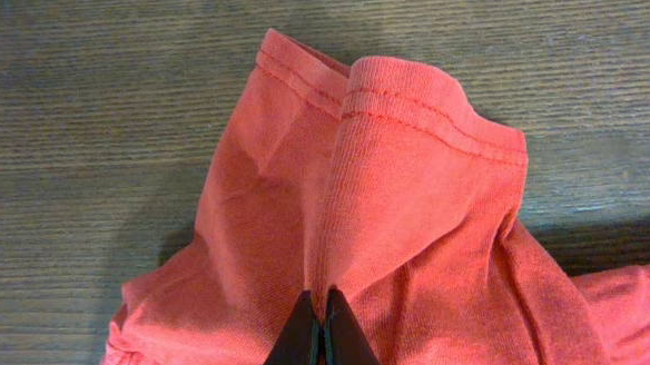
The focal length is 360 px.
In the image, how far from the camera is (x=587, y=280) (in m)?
0.14

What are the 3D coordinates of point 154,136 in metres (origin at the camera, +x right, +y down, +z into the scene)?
(-0.077, -0.021, 0.162)

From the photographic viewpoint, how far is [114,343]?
158 millimetres

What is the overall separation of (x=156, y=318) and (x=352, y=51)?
5.40 inches

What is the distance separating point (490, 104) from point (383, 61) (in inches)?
2.06

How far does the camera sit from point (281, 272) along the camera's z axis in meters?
0.14

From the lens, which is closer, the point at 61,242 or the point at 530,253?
the point at 530,253

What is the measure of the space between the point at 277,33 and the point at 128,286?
5.03 inches

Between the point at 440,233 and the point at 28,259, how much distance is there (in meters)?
0.19

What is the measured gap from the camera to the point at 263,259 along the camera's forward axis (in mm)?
145

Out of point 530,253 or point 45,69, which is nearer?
point 530,253

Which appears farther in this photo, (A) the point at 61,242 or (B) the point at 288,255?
(A) the point at 61,242

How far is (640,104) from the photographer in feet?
0.47

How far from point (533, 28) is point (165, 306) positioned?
0.622 ft

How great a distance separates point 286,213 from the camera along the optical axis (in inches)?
5.93

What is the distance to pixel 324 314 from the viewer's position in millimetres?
79

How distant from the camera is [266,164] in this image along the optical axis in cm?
15.5

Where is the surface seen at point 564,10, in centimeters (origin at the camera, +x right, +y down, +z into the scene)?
(9.7, -7.0, 14.5)

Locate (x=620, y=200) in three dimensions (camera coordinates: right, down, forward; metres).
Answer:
(0.121, 0.008, 0.146)

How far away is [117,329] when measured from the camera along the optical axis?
157mm

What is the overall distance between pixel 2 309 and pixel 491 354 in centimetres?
22.1
